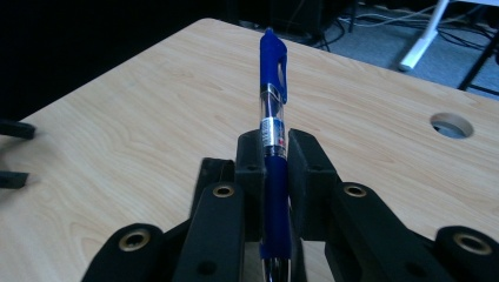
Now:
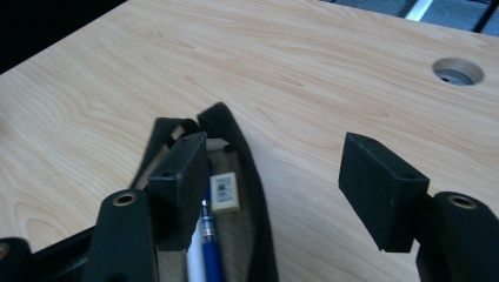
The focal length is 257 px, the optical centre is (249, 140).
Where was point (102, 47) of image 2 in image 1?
[140, 84]
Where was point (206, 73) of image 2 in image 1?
[234, 114]
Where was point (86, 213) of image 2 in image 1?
hidden
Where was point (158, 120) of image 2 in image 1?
[204, 159]
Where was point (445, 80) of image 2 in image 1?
[441, 132]
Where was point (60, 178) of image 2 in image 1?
[108, 202]
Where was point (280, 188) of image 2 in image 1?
hidden
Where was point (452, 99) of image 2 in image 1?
[447, 150]
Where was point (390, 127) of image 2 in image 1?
[394, 172]
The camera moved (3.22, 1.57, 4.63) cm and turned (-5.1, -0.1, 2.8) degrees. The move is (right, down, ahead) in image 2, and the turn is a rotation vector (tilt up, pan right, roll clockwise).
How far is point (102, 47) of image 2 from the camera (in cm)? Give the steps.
Match in image 1: (140, 84)
Lens distortion: small
With the camera's turn undone = (140, 84) rotated by (5.1, 0.1, -2.8) degrees = (135, 65)
Parallax in x = 135 - 102 = 33 px
Pixels from centre = 135 - 249 = -114 px
Depth = (focal length × move right - pixels from centre × move ahead) / parallax = (257 × 3.22 - (-114) × 4.63) / 33 = (827.54 - (-527.82)) / 33 = 1355.36 / 33 = 41.1 cm
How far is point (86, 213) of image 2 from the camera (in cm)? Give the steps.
Match in image 1: hidden, so can't triangulate
Estimated depth ≈ 23.7 cm
